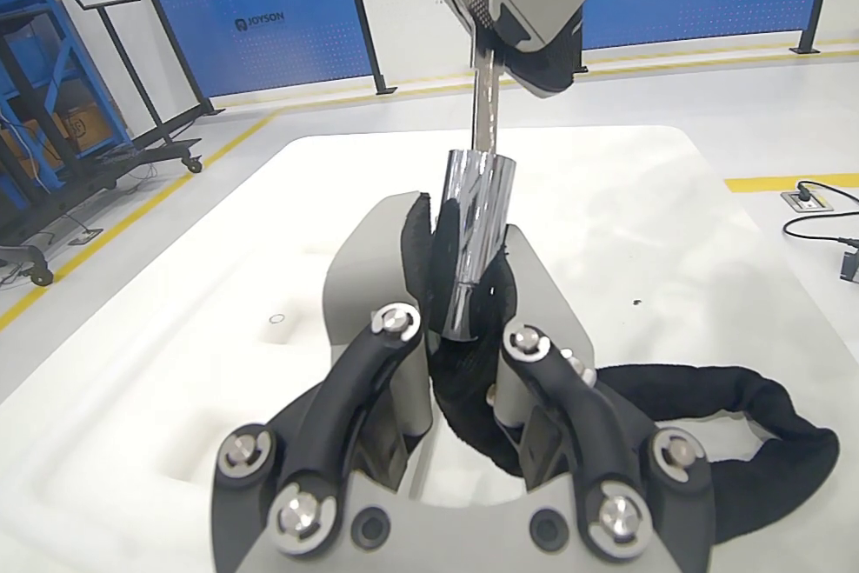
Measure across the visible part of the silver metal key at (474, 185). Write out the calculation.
Actual span ≈ 1.9 cm
Edges: (444, 181), (510, 190)
Span in pixels = sqrt((510 - 444)^2 + (190 - 181)^2) = 67 px
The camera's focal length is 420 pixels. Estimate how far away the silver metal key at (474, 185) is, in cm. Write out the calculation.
Distance from the camera = focal length * actual span / span in pixels = 420 * 1.9 / 67 = 11.9 cm
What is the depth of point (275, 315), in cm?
29.8
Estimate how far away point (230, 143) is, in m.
2.721
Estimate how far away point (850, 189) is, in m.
1.356
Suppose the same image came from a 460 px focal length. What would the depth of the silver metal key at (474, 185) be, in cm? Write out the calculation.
Distance from the camera = focal length * actual span / span in pixels = 460 * 1.9 / 67 = 13.0 cm
